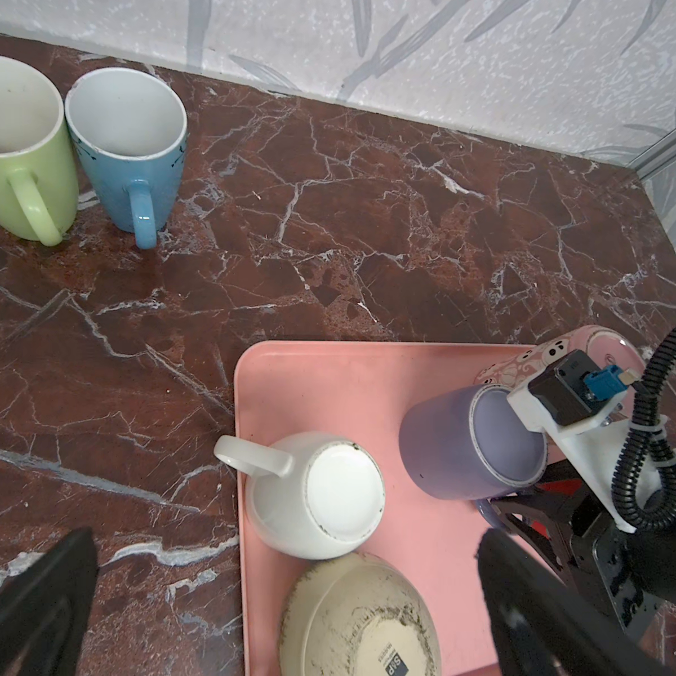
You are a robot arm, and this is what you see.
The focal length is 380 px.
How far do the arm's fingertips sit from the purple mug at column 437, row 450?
0.25 meters
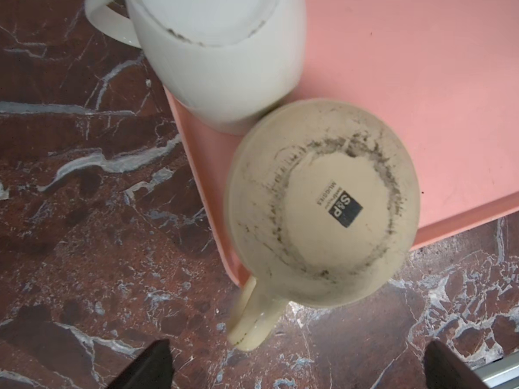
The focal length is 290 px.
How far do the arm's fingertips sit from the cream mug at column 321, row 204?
0.05 meters
